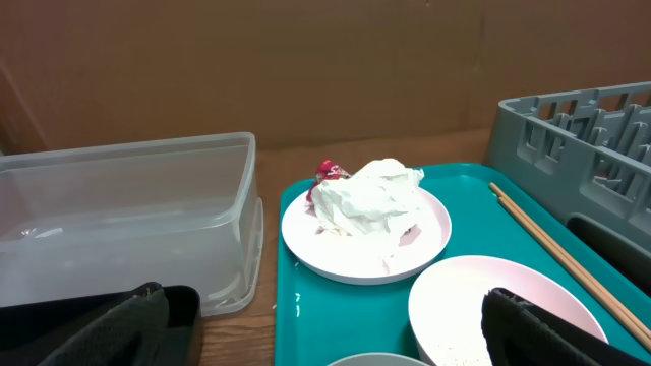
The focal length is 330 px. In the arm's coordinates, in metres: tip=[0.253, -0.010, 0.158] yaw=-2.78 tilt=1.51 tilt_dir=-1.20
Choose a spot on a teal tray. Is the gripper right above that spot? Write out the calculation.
Teal tray: pixel (301, 317)
Where the gripper would land: below the image
Gap right in the image ≈ -0.030 m
Gap up in the image ≈ 0.124 m
Image right, in the arm's axes = (cos(yaw), sin(yaw)) = (cos(-2.78), sin(-2.78)) = (-0.935, -0.354)
Image up, in the arm's axes = (-sin(yaw), cos(yaw)) = (0.354, -0.935)
Move = gap right × image right + gap up × image up = -0.030 × (-0.935, -0.354) + 0.124 × (0.354, -0.935) = (0.072, -0.105) m
Goal = tip + move = (0.253, -0.010) + (0.072, -0.105) = (0.325, -0.115) m
Length of the move = √(0.072² + (-0.105)²) = 0.127 m
Lined up (within 0.02 m)? 0.127 ≥ 0.02, so no
